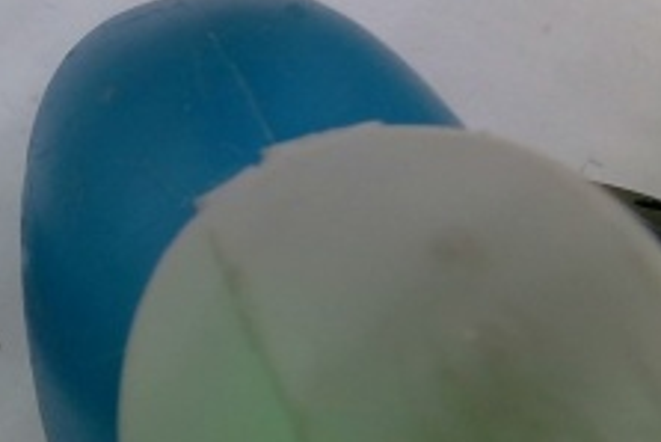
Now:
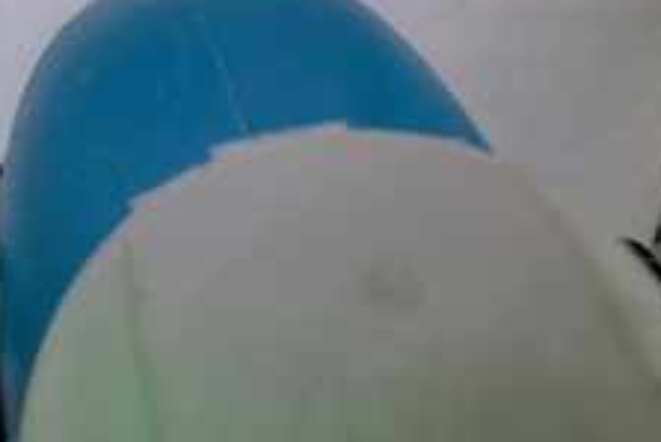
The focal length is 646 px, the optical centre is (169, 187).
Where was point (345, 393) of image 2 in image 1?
moved
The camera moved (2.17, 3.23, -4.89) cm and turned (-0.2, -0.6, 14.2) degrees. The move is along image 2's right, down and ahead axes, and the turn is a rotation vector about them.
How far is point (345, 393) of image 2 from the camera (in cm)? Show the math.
Match in image 1: it moved, so can't triangulate
Estimated depth: about 6.2 cm
